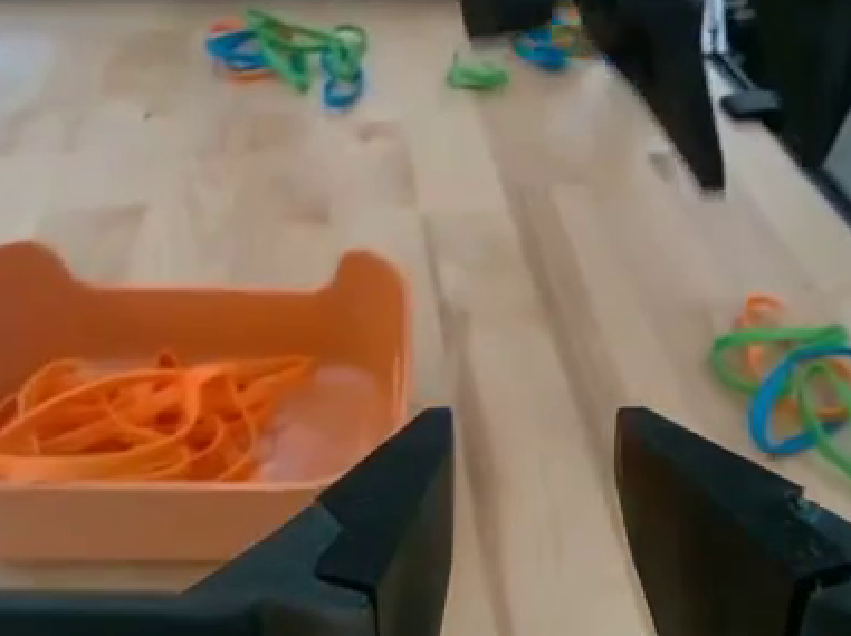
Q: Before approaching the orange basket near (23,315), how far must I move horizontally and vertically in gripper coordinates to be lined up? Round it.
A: left: 7 inches, down: 1 inch
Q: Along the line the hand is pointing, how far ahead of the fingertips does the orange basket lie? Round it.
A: 6 inches
